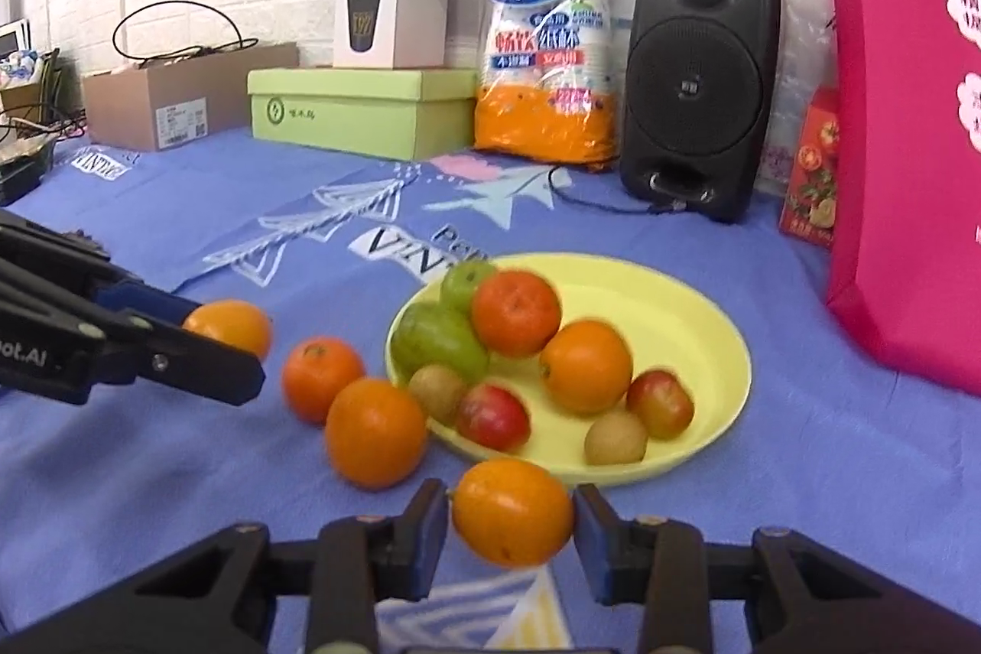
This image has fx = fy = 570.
Operator: How wide does the orange @ x=375, y=437 measure? No need to be exact.
Robot: 4cm
Operator: how wide would u say the red apple @ x=494, y=419 is
No need to be exact.
Robot: 3cm
Operator: camera to the orange @ x=375, y=437 distance pls
No need to be exact.
Robot: 20cm
Operator: Which one's further back, the yellow plate or the red apple @ x=494, y=419?
Robot: the yellow plate
Operator: What's the range from the camera to the cardboard box @ x=150, y=109? No need to be exact.
Robot: 60cm
